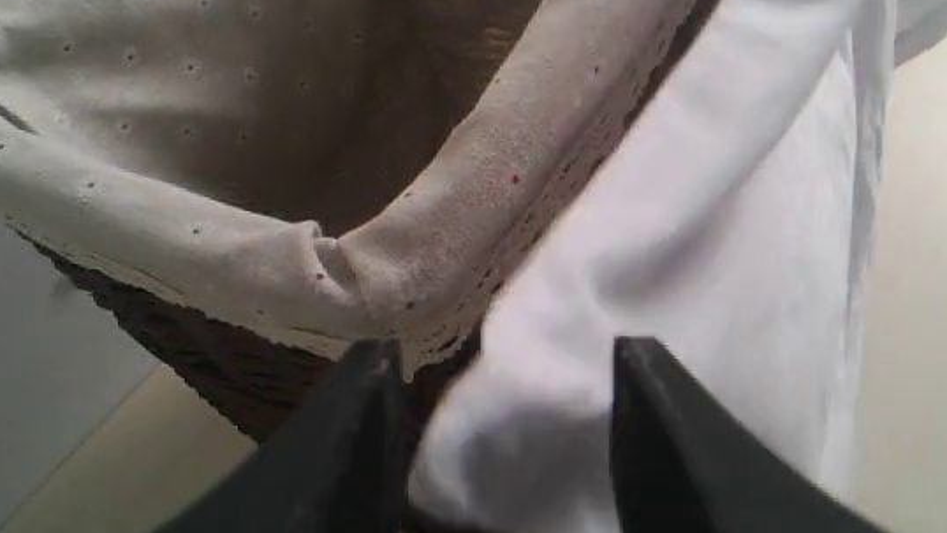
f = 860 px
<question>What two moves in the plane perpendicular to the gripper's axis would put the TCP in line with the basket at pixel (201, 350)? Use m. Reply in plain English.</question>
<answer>The gripper should go 0.128 m to the left and 0.132 m down.</answer>
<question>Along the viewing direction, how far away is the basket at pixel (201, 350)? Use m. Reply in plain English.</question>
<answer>It's roughly 0.374 m from the lens.</answer>
